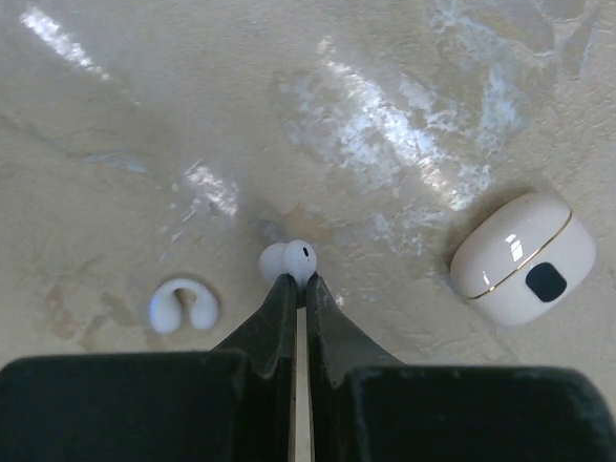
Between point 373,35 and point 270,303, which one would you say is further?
point 373,35

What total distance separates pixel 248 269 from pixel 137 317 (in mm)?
54

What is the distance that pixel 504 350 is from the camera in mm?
196

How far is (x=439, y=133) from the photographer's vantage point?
16.3 cm

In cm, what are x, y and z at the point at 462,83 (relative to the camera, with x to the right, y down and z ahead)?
(5.9, -5.6, 15.8)

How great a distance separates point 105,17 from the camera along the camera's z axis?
144 mm

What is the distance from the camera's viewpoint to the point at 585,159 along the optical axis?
0.169m

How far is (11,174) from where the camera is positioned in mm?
159

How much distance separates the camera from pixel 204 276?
0.177 metres

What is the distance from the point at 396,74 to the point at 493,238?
0.239 ft

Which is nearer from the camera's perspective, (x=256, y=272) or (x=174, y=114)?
(x=174, y=114)

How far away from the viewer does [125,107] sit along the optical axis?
0.154 m

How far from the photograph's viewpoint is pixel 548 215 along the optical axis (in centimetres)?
15.4

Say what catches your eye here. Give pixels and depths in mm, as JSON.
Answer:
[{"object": "glossy worktop", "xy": [403, 133], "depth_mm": 162}]

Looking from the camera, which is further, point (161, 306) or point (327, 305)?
point (161, 306)

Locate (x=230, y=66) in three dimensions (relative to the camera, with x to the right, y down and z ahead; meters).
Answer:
(-0.029, -0.060, 0.151)

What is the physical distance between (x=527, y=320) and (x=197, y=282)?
138 millimetres

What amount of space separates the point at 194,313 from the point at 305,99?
0.324 feet
